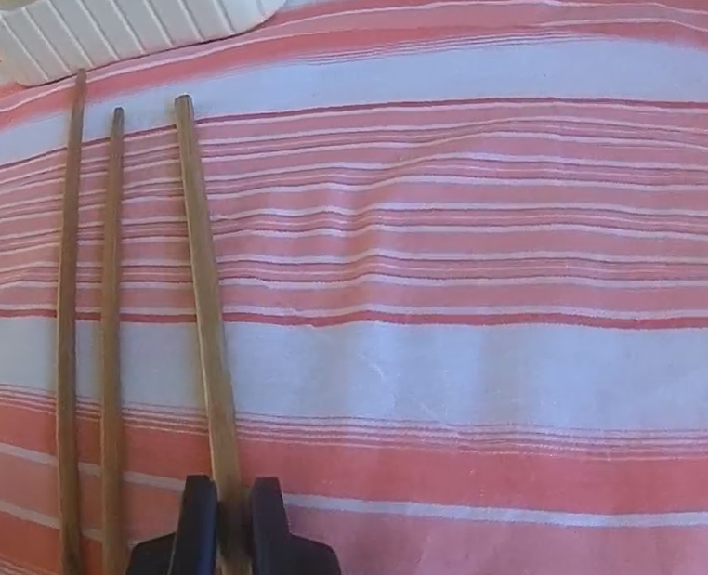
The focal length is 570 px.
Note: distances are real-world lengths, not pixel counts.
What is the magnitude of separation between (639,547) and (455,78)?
0.151 m

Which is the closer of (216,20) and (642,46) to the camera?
(642,46)

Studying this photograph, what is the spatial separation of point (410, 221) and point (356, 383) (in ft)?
0.161

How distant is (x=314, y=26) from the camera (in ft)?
0.720

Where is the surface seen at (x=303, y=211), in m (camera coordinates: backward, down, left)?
(-0.166, -0.022, 0.014)

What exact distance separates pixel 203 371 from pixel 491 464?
0.075 meters

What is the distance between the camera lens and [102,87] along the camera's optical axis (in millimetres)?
229

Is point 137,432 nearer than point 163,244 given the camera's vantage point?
Yes

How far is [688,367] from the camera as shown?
120 millimetres

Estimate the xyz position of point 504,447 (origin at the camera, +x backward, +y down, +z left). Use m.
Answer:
(-0.120, 0.034, -0.034)

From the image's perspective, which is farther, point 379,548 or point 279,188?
point 279,188

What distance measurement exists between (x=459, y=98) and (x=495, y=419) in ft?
0.351

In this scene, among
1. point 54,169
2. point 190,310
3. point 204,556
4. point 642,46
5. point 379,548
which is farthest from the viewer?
point 54,169

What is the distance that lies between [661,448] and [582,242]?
0.185 ft

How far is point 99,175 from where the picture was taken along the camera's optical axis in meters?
0.195

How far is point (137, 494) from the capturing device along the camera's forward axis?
12.7cm

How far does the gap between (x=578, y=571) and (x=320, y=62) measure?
0.184m

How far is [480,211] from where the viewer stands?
6.12 inches

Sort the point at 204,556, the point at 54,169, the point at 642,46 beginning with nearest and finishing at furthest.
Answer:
the point at 204,556 → the point at 642,46 → the point at 54,169

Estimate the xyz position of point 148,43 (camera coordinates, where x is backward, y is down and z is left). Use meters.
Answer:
(-0.232, -0.114, 0.088)

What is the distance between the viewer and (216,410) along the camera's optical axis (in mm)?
134

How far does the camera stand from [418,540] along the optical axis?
11.2cm

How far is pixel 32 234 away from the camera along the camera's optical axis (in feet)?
0.617
